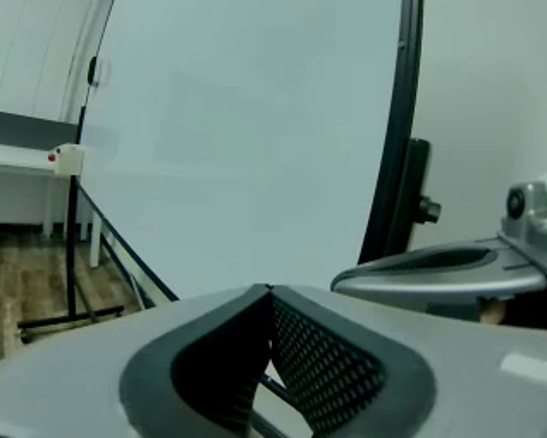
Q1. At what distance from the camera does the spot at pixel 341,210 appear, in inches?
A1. 10.6 in.

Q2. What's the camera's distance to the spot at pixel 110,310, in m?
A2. 0.979 m.

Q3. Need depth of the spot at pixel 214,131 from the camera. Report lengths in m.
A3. 0.384 m.

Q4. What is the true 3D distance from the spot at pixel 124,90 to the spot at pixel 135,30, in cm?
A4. 19.9 cm.

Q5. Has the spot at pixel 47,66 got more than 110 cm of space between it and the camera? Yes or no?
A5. Yes.

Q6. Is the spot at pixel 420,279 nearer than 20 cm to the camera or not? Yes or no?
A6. Yes.

